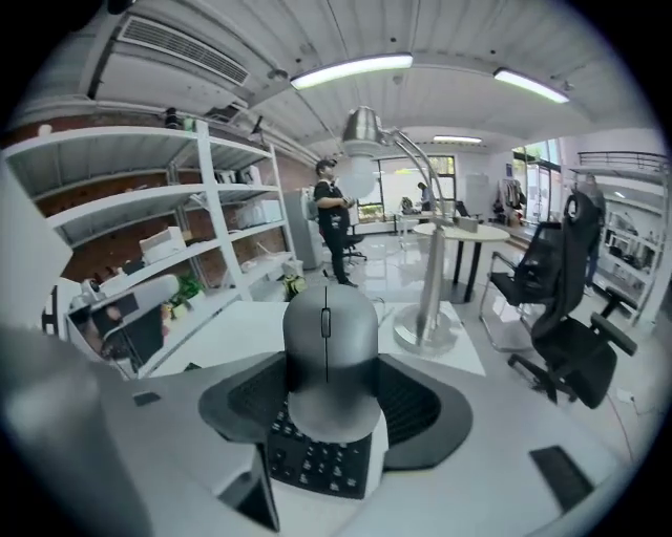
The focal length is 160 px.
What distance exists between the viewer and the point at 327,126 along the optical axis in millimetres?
2384

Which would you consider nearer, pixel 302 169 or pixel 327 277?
pixel 327 277

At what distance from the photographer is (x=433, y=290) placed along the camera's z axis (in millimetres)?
268

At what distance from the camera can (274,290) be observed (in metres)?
2.059

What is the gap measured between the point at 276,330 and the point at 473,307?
181.7cm

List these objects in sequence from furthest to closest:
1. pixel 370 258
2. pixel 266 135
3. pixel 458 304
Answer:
pixel 370 258, pixel 266 135, pixel 458 304

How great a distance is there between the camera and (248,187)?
125.7 cm

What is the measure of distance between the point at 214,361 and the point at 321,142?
423.9cm

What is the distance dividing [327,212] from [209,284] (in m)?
1.527

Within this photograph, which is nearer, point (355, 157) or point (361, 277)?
point (355, 157)

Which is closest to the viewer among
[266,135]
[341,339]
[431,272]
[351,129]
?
[341,339]

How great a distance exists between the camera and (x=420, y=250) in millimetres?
3225

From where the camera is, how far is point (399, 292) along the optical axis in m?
1.918

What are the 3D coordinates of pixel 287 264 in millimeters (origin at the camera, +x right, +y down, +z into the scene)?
(-683, -128, 2178)

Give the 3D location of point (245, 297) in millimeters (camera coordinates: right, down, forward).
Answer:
(-770, 200, 1238)

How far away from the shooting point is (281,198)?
5.842 ft

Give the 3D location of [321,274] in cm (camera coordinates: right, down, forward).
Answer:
(-24.2, 0.7, 275.9)

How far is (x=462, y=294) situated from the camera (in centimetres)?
154.3

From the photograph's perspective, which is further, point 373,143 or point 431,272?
point 431,272

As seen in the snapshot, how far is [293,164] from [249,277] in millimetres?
3216

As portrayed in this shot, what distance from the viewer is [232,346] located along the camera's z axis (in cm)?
37.9

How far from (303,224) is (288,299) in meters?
1.400

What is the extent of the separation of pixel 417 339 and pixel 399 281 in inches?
78.92
